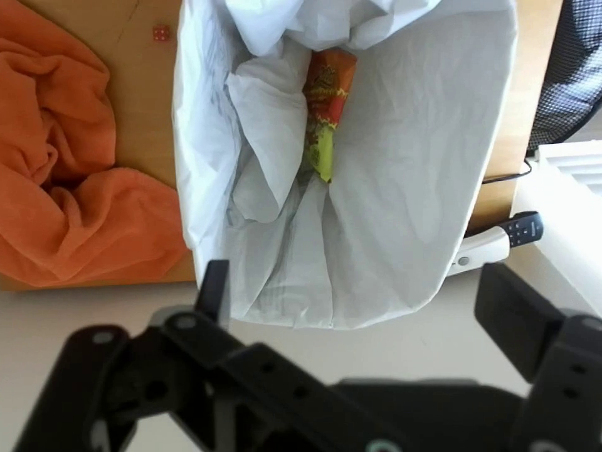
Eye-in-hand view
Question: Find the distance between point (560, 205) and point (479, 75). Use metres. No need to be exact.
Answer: 0.60

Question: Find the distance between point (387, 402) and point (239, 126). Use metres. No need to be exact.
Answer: 0.34

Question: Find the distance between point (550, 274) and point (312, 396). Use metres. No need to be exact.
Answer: 0.80

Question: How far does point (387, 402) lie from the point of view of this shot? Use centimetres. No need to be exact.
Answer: 9

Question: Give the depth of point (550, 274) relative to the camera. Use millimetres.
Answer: 779

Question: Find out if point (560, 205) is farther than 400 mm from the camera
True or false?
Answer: True.

